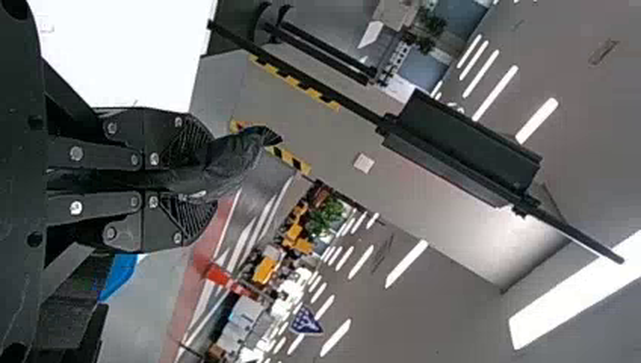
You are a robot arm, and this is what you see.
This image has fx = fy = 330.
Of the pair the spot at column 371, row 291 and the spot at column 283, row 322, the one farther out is the spot at column 283, row 322.
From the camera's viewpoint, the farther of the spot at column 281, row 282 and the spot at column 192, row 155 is the spot at column 281, row 282.
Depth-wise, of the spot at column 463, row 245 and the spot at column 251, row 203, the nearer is the spot at column 463, row 245.
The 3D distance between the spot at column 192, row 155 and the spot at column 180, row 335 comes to 6.02 metres.
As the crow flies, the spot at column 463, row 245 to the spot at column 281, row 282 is 6.99 metres.
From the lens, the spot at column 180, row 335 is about 5.22 metres away.
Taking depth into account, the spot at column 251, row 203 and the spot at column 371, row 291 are 2.66 metres apart.
